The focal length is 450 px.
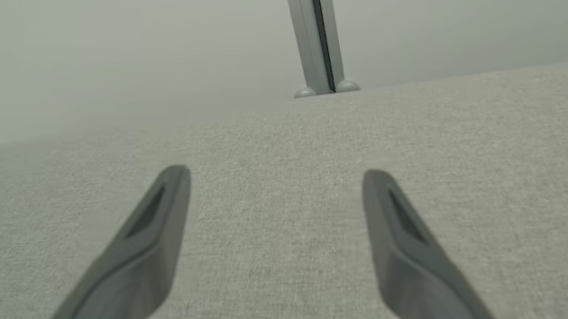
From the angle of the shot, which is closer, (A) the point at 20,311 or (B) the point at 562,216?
(B) the point at 562,216

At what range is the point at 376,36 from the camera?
0.655 metres

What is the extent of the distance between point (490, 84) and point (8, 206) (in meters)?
0.413

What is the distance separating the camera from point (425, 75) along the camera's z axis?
0.674 m

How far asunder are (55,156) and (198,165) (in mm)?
187

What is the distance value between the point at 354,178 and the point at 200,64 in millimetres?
509

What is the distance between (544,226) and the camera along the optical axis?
0.218 metres

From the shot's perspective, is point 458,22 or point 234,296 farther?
point 458,22

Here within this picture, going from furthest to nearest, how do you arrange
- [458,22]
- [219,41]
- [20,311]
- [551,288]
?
[219,41] → [458,22] → [20,311] → [551,288]

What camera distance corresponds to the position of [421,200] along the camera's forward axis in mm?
250

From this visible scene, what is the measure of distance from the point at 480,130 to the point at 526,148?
3.5 centimetres

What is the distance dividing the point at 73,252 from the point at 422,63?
55.5cm

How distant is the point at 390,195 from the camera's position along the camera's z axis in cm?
9.6

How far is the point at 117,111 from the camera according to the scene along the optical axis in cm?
80.6

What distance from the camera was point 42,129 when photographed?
864 millimetres

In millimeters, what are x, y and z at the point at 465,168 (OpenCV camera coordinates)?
(110, 5, 267)

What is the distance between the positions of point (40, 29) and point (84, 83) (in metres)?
0.112

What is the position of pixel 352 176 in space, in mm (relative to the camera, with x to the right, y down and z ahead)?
(44, 10, 282)

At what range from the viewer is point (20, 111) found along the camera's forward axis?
0.847m

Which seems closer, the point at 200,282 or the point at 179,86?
the point at 200,282

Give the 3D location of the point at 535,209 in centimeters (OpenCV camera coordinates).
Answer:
(13.0, 2.6, 22.8)

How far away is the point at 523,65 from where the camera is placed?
0.637 m

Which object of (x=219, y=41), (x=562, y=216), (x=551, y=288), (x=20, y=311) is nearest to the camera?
(x=551, y=288)
